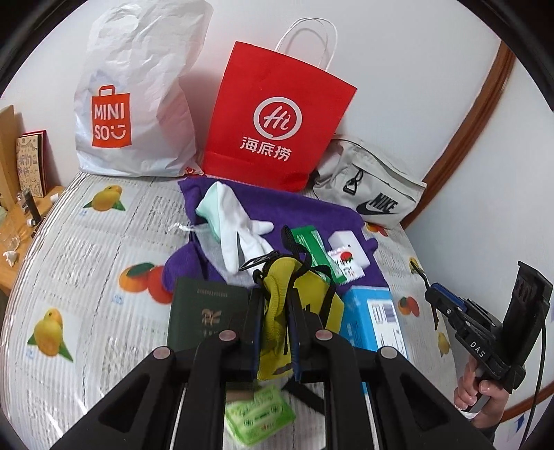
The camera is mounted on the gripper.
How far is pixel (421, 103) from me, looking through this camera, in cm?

It's roughly 40.0 cm from the lens.

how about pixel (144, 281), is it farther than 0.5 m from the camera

no

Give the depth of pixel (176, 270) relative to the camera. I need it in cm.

Maybe 22.4 cm.

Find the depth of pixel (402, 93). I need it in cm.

I'd estimate 38.5 cm.

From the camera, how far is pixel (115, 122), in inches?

Roughly 8.3 in from the viewpoint.

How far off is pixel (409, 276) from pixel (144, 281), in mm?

Looks like 564 mm.

